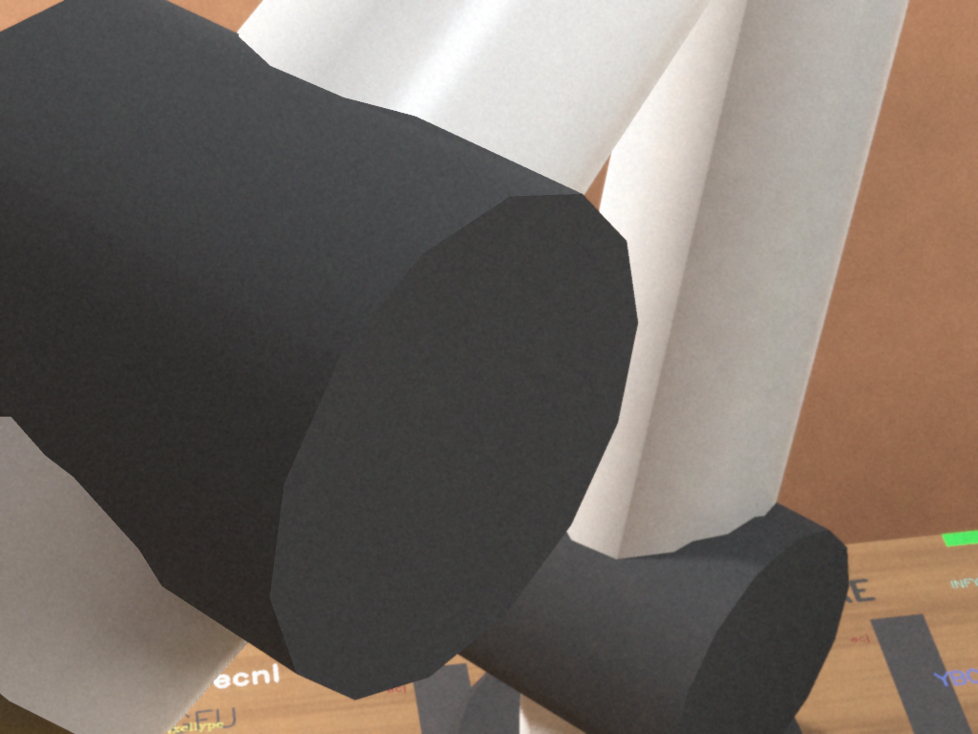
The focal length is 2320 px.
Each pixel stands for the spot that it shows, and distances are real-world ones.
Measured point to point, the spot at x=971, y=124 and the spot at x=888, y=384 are 16.9 cm apart.
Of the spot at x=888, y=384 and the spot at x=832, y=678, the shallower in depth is the spot at x=832, y=678.
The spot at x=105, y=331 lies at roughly 38.3 cm from the camera.
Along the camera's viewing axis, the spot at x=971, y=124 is 118.2 cm out.
